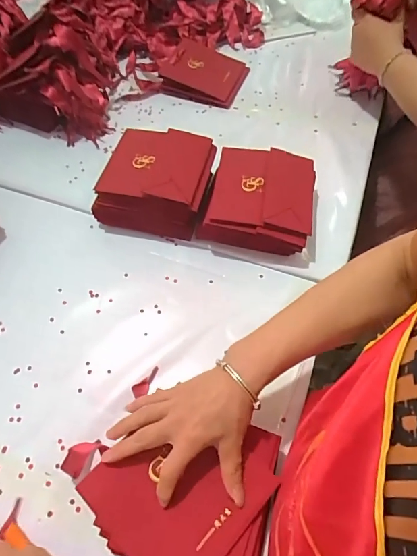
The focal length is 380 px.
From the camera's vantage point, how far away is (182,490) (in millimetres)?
356

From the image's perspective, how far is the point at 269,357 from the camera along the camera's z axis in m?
0.345

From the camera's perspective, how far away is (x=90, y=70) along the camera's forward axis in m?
0.674

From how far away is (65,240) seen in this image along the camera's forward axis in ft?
1.863

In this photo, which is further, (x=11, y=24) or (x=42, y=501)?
(x=11, y=24)

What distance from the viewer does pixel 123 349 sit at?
480mm

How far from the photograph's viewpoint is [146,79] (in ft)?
2.436

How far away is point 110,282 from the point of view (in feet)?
1.737

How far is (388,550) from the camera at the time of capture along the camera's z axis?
0.150 metres

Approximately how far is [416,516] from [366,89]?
775 millimetres

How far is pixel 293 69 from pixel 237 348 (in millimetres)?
679

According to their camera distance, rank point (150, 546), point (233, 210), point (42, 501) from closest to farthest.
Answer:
point (150, 546) < point (42, 501) < point (233, 210)

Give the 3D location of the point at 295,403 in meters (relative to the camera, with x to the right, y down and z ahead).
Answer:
(0.100, 0.144, 0.433)

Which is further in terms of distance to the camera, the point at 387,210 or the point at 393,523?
the point at 387,210

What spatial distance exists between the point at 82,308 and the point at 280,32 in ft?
2.541

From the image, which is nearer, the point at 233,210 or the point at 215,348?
the point at 215,348

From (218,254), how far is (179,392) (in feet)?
0.767

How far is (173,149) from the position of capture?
56.0 cm

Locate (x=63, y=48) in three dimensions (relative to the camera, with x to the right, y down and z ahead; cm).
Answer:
(-24.1, -38.2, 62.8)

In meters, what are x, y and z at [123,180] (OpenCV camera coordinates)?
(-0.117, -0.135, 0.521)

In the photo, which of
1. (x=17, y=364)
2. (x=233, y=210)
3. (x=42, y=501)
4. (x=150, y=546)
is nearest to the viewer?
(x=150, y=546)

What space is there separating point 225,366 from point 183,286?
19.7 centimetres

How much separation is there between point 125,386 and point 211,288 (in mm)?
173
